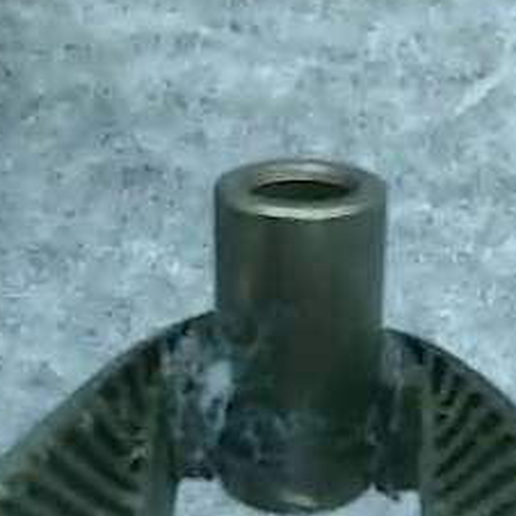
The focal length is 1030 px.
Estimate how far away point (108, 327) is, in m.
0.17
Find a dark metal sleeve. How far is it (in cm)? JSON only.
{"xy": [297, 222], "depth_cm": 9.7}
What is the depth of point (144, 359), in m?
0.11
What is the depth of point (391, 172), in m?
0.18
